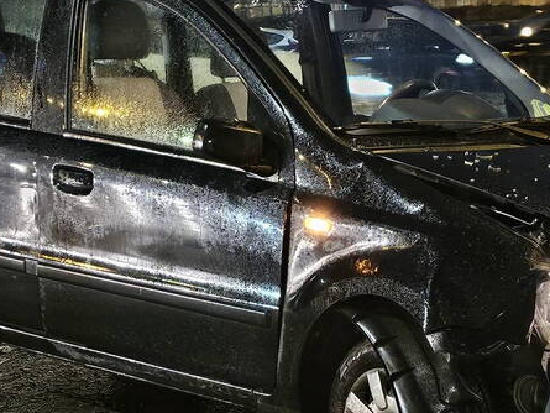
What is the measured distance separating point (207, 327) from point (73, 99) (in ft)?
3.64

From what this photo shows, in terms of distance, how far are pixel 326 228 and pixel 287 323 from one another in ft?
1.21

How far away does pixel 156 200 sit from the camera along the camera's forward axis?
193 inches

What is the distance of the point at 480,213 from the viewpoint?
4181 millimetres

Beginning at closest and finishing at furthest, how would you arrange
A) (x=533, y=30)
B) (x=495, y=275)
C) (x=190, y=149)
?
(x=495, y=275) → (x=190, y=149) → (x=533, y=30)

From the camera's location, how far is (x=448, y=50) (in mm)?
5632

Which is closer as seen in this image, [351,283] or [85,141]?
[351,283]

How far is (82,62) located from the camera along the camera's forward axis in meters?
5.32

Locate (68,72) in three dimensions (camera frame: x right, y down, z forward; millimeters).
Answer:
(-803, -521, 5338)

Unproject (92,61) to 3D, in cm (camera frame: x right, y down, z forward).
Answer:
(-71, -56, 530)

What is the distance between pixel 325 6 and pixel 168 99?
856mm

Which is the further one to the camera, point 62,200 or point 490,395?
point 62,200

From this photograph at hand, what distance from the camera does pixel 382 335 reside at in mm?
4252

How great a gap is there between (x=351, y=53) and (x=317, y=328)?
1.50 metres

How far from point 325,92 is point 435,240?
1.36 metres

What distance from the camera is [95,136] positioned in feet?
17.1

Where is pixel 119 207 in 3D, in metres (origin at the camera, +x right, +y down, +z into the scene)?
(-0.58, 0.00, 5.03)

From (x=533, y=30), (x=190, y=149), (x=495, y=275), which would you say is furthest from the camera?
(x=533, y=30)

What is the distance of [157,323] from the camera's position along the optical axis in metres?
4.98

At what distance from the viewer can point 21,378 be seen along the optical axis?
621 cm

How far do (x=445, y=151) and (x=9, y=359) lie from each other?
283 centimetres

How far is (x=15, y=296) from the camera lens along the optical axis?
17.9 ft

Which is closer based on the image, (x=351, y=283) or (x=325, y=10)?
(x=351, y=283)
